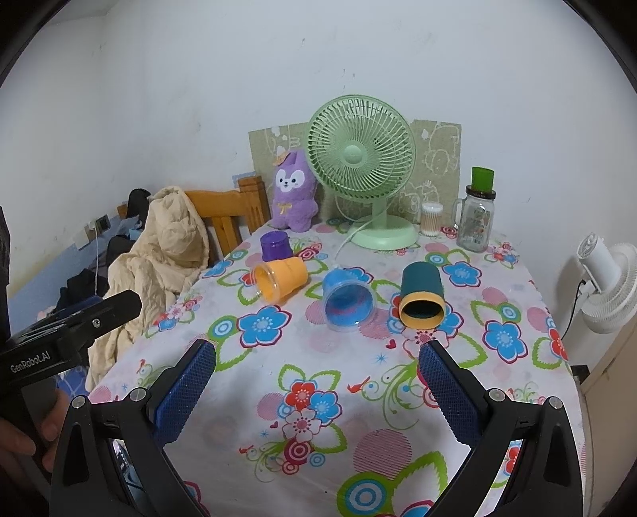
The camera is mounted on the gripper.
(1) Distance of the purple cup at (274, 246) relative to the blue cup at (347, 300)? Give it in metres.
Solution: approx 0.171 m
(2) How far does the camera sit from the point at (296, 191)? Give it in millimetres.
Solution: Close to 607 mm.
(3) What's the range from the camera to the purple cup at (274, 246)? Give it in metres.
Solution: Around 0.451 m.
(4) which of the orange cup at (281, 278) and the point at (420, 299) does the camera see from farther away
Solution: Probably the orange cup at (281, 278).
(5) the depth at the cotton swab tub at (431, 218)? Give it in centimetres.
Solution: 53.8 cm from the camera.
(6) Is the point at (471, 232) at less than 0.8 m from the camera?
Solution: Yes.
